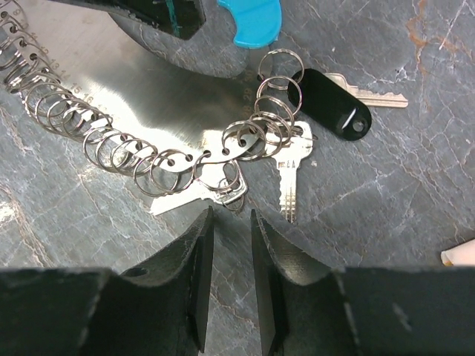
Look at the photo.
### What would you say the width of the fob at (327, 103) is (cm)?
2.1 cm.

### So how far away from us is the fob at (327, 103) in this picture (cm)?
15.1 cm.

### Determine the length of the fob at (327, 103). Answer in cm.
4.4 cm.

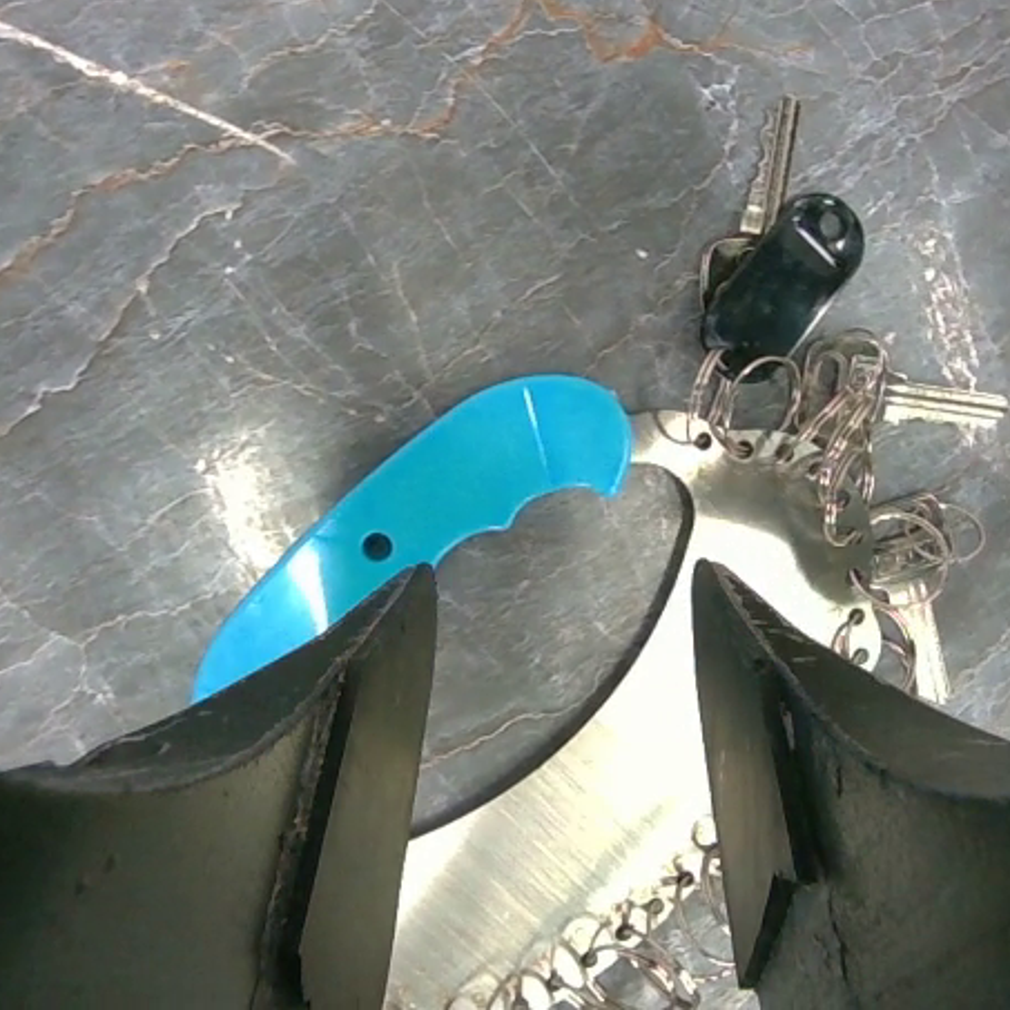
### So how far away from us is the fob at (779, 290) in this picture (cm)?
19.1 cm.

